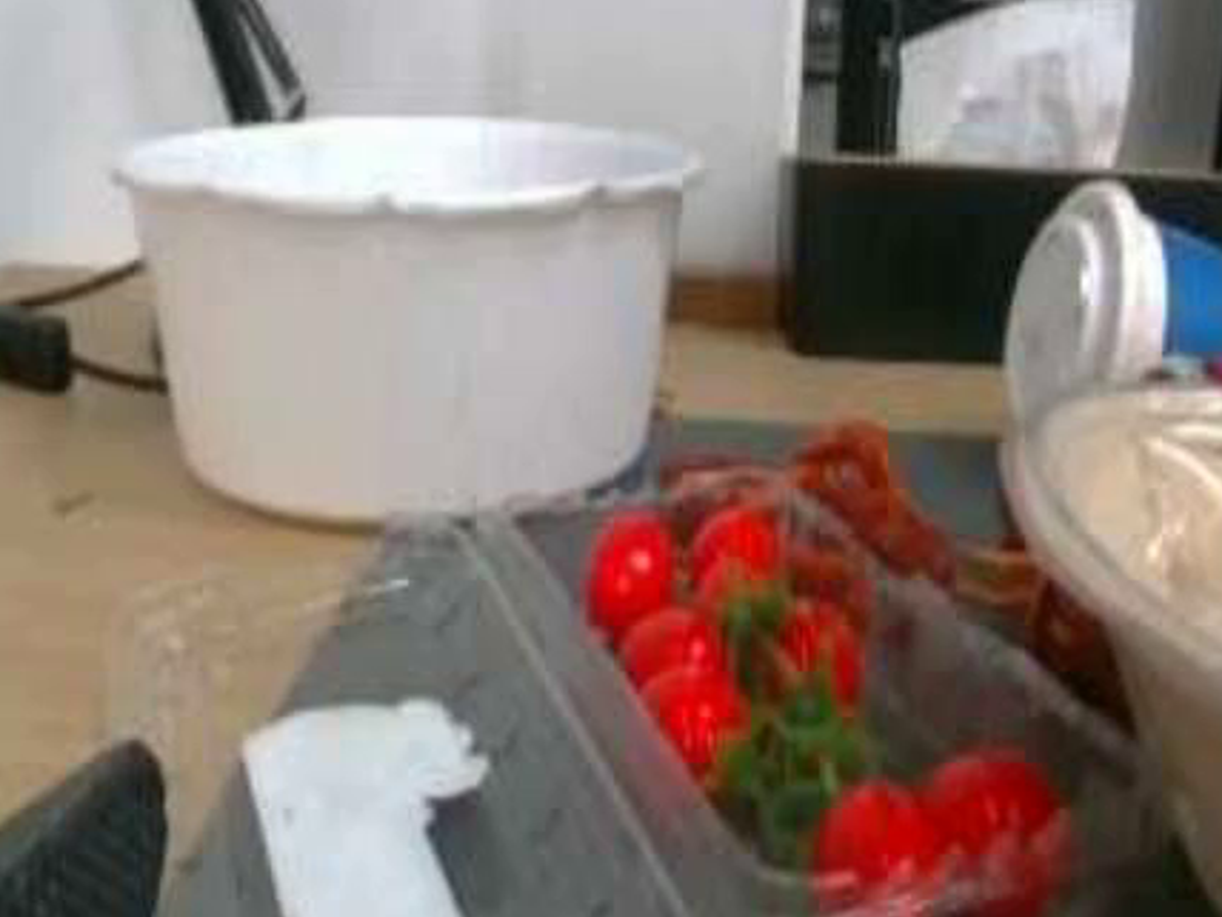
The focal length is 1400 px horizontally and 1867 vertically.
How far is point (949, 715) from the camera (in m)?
0.335
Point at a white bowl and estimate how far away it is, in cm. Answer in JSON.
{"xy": [409, 307], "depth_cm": 46.5}
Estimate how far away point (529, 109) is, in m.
0.786
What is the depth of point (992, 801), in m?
0.286
